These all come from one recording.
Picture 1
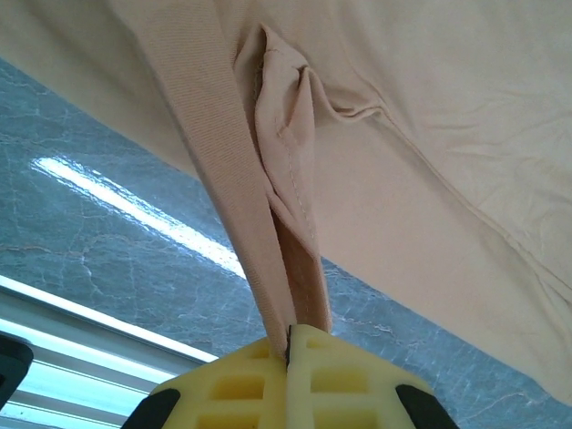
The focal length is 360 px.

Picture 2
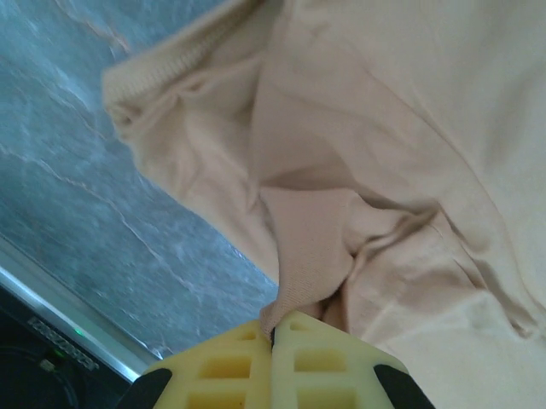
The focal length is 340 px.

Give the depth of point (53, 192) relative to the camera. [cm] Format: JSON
{"result_cm": 17.0}
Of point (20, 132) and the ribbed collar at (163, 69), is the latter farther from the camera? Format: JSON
{"result": false}
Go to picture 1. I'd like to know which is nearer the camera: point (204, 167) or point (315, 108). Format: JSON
{"result": "point (204, 167)"}
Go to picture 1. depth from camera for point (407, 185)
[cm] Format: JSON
{"result_cm": 20.5}
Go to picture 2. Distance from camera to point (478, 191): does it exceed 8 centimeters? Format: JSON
{"result": true}
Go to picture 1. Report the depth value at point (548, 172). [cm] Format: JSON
{"result_cm": 23.3}
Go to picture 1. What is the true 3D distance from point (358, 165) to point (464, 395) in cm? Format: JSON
{"result_cm": 25.2}
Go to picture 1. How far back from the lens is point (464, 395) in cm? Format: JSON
{"result_cm": 31.4}
